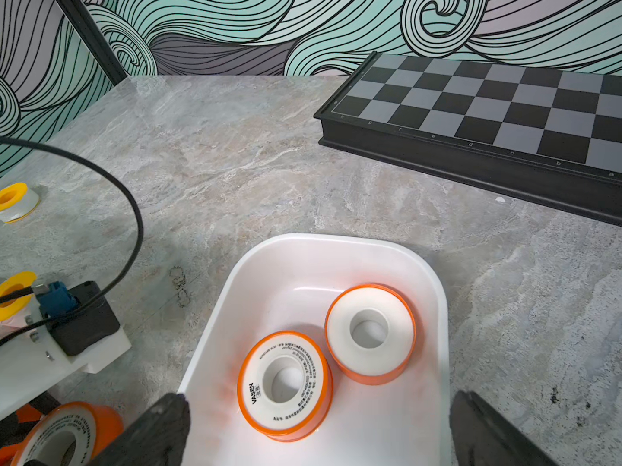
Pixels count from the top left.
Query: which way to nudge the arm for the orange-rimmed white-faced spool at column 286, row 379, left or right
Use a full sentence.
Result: Measured against the claw, the orange-rimmed white-faced spool at column 286, row 379 lies left.
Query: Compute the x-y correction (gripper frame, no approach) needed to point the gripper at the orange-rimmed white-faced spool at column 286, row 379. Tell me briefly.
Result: You'd move 2 centimetres to the left and 11 centimetres down.
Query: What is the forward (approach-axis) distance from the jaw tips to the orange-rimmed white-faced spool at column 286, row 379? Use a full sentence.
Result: To be level with the orange-rimmed white-faced spool at column 286, row 379, the gripper must still advance 10 centimetres.
